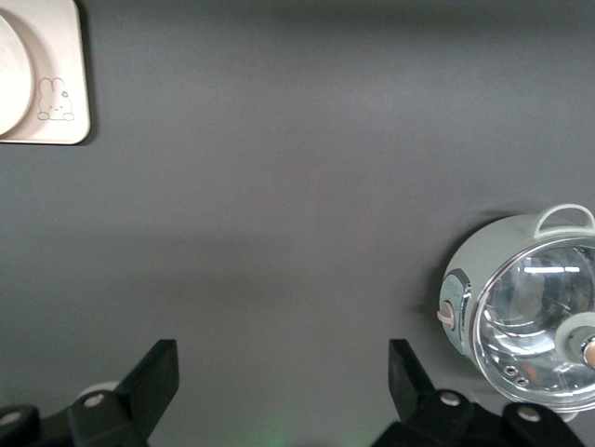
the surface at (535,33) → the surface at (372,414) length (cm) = 65.5
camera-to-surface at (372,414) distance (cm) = 64.4
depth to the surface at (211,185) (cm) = 56.8
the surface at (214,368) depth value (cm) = 64.1
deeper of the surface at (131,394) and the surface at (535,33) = surface at (535,33)
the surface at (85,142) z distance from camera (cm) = 56.5
